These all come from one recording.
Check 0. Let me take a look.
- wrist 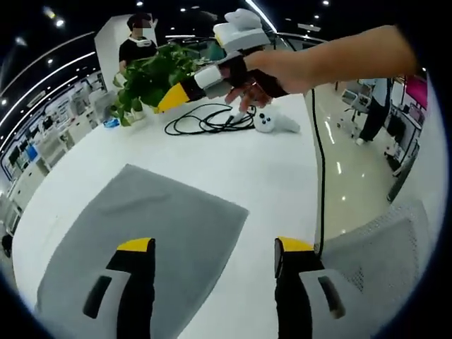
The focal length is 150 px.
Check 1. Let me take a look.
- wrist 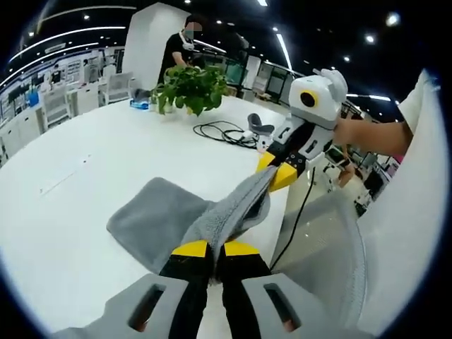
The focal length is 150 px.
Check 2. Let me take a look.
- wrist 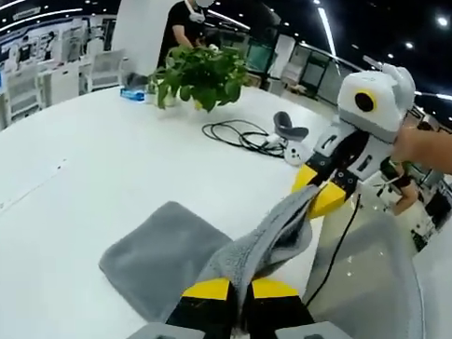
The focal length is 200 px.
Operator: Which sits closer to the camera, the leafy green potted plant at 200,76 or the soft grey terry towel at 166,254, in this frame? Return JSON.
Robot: {"result": "soft grey terry towel"}
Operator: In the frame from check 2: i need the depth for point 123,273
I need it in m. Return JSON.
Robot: {"result_m": 0.236}
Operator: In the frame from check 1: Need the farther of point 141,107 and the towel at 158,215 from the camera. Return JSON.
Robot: {"result": "point 141,107"}
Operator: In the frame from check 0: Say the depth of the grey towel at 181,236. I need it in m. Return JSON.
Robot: {"result_m": 0.211}
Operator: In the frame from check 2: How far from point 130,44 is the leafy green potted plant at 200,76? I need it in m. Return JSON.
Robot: {"result_m": 2.911}
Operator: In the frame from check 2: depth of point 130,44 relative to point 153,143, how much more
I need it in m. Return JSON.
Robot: {"result_m": 1.900}
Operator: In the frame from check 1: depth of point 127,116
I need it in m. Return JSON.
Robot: {"result_m": 0.646}
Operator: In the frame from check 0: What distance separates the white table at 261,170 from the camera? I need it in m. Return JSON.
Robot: {"result_m": 0.298}
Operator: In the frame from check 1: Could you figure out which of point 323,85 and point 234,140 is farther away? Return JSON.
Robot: {"result": "point 234,140"}
